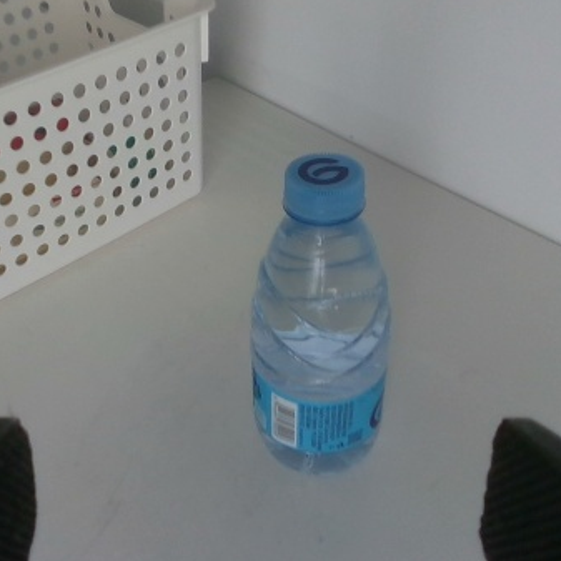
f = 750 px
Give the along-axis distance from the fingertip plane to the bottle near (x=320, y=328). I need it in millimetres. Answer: around 182 mm
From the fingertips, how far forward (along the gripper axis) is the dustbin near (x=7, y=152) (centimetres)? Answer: around 33.4 cm
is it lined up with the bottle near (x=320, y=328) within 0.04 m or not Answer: no
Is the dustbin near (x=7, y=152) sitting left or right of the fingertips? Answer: left
